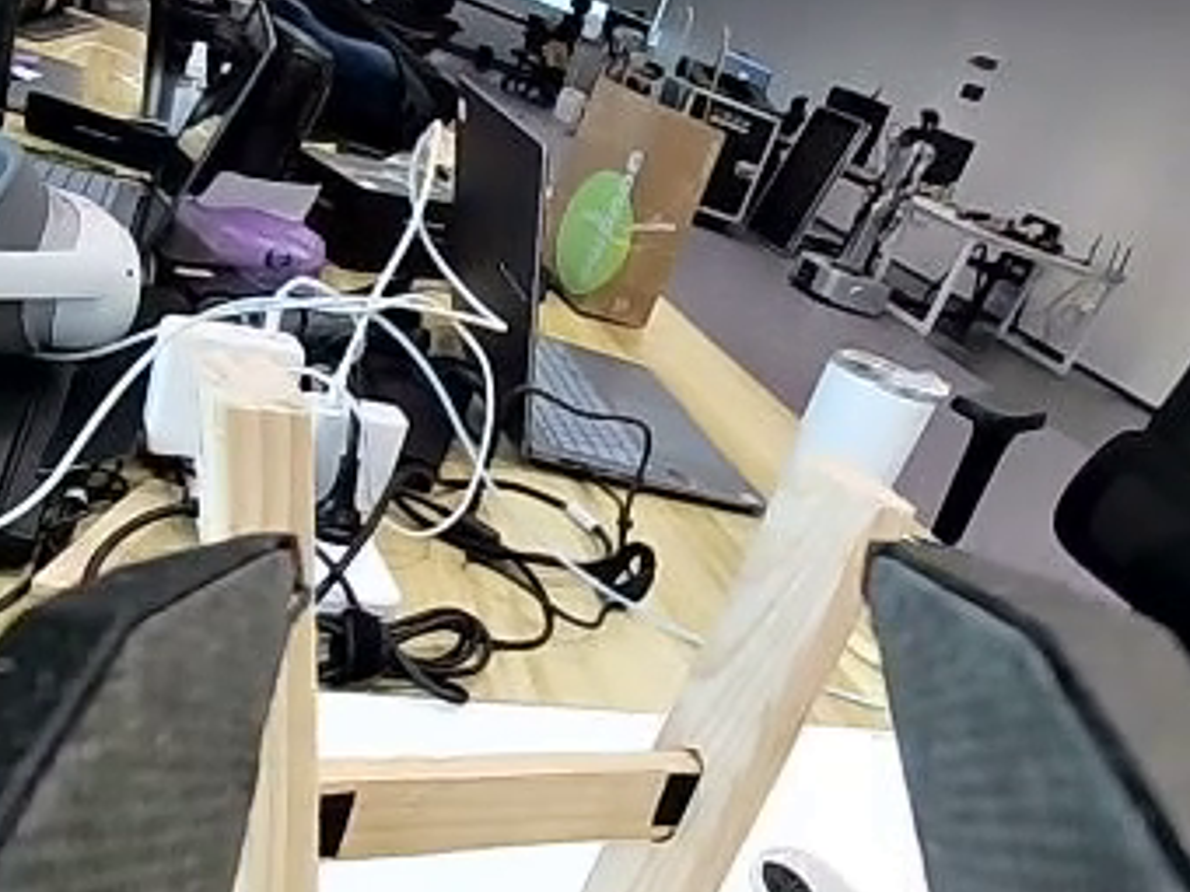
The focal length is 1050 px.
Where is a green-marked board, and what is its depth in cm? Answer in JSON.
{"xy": [600, 232], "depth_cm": 134.2}
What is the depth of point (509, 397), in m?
0.711
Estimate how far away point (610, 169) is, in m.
1.336
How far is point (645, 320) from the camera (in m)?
1.416
